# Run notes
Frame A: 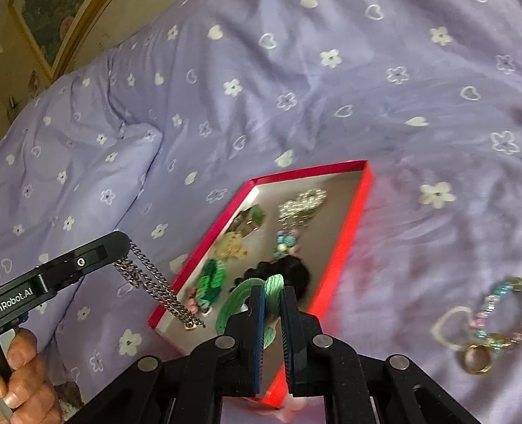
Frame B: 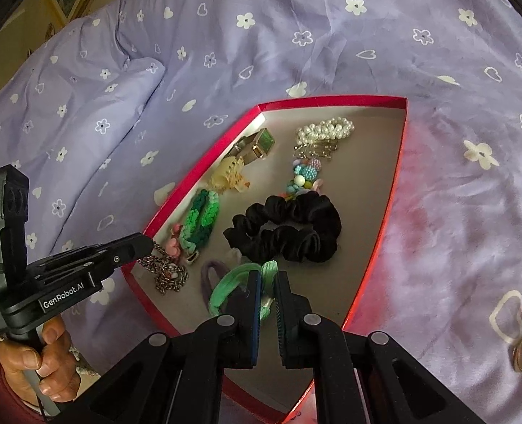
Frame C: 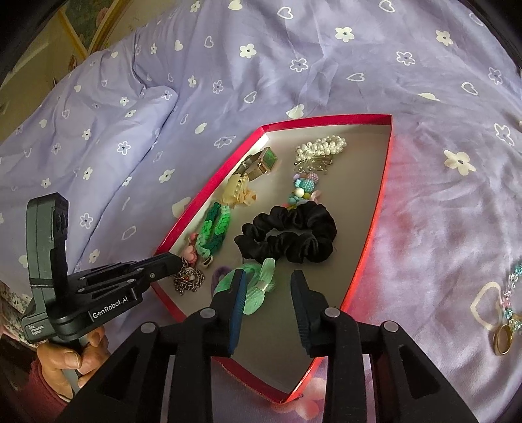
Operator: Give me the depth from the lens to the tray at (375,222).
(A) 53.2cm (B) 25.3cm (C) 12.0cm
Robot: C
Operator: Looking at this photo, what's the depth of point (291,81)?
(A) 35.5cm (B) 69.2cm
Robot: A
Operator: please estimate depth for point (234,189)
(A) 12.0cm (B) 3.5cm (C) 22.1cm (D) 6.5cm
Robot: C
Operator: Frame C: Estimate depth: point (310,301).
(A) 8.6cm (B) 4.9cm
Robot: A
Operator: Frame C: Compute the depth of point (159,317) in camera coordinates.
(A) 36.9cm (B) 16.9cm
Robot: B
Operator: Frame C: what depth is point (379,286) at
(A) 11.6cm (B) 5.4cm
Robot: A
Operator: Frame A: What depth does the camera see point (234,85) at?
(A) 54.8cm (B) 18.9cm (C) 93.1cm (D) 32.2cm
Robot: A
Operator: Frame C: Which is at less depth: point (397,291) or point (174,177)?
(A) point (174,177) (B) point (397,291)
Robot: B
